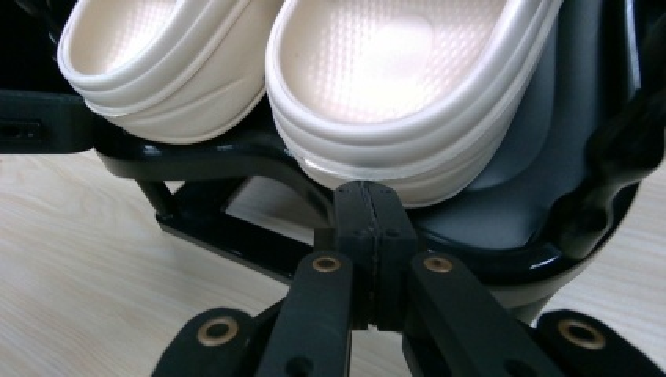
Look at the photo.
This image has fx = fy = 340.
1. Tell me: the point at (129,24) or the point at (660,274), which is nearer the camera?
The point at (129,24).
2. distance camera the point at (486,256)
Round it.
5in.
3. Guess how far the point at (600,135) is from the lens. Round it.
4in.
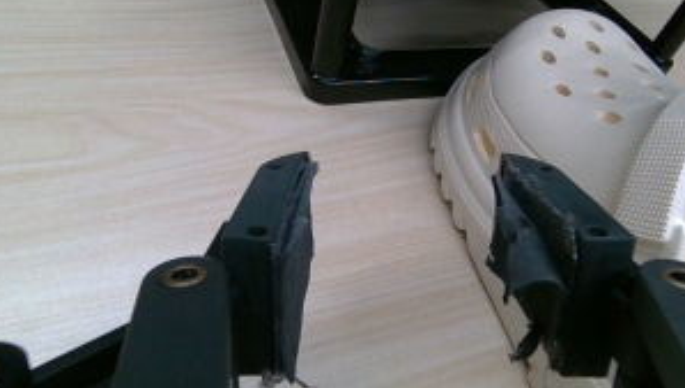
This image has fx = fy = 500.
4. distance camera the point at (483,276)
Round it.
8in.
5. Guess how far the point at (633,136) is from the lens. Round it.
6in.
